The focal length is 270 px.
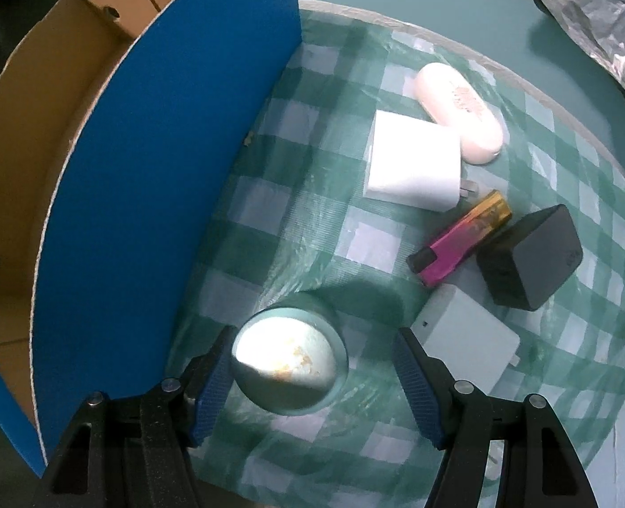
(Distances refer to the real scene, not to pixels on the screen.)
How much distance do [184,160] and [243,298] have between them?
0.275ft

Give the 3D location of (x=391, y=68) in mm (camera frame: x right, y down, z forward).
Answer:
(56, -135, 160)

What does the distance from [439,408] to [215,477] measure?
7.26 inches

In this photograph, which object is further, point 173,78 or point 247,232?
point 247,232

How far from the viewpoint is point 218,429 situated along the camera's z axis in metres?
0.150

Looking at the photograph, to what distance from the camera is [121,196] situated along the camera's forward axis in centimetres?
7.7

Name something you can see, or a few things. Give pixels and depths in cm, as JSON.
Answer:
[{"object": "cream oval case", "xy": [460, 112], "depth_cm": 13.1}, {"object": "white charger", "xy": [411, 165], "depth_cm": 12.9}, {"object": "green checked cloth", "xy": [291, 206], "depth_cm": 15.7}, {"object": "grey charger", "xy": [465, 344], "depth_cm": 12.0}, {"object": "round teal tin", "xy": [291, 366], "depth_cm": 9.0}, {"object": "black charger", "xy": [532, 259], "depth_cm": 11.3}]

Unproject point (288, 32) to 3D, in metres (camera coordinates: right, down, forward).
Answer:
(-0.016, -0.148, 0.139)

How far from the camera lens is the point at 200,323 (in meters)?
0.155

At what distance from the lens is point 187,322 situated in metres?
0.155

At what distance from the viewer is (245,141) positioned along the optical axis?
0.161m

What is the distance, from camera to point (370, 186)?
134 mm

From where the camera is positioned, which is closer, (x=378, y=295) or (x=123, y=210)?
(x=123, y=210)

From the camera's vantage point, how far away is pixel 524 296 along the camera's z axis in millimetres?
113

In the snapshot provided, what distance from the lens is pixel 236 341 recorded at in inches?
3.76

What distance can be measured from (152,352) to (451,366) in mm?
166

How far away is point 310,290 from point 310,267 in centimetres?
1.3

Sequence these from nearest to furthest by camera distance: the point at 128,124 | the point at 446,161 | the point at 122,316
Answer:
1. the point at 128,124
2. the point at 122,316
3. the point at 446,161
